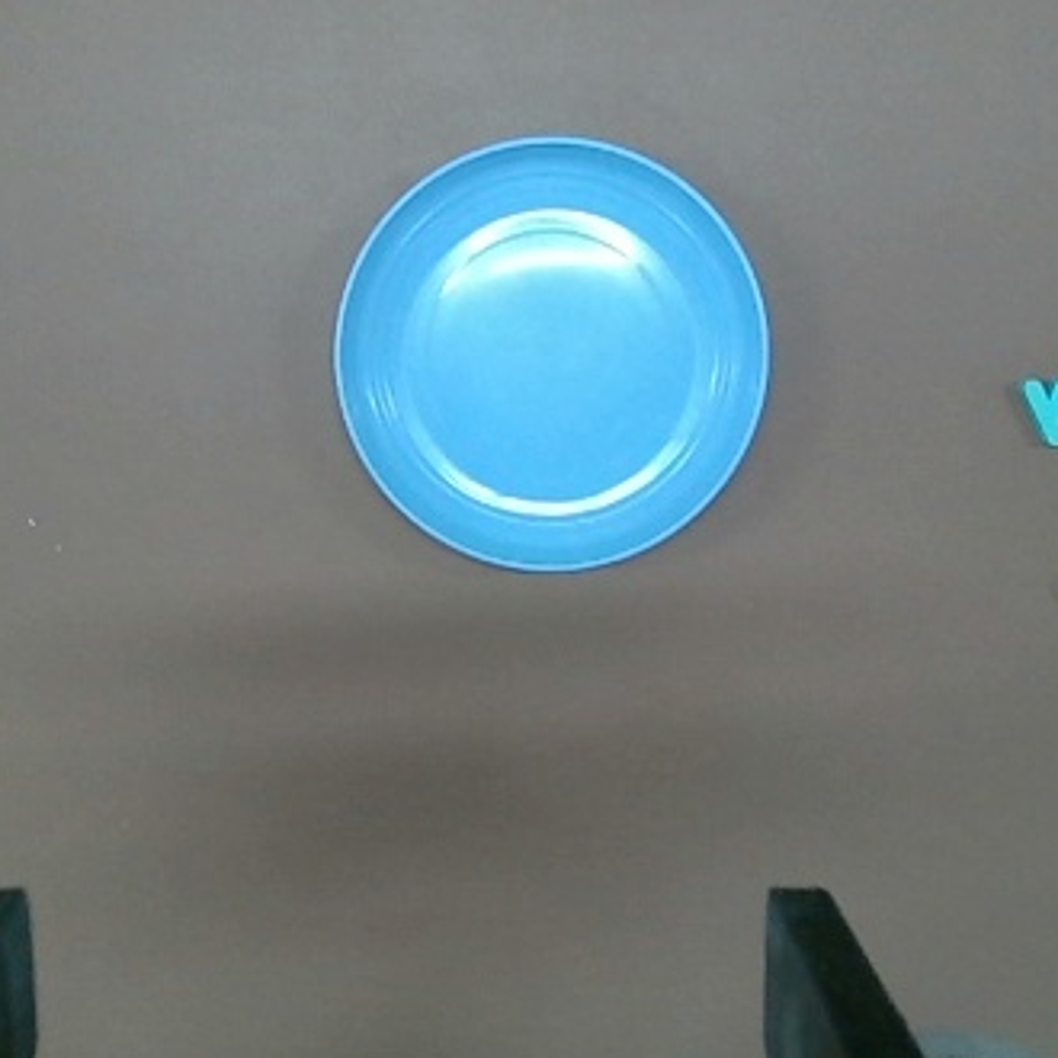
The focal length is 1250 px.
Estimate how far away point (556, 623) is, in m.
0.60
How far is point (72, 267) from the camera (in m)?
0.59
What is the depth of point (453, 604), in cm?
60.3
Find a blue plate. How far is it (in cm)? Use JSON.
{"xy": [553, 338], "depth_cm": 58.2}
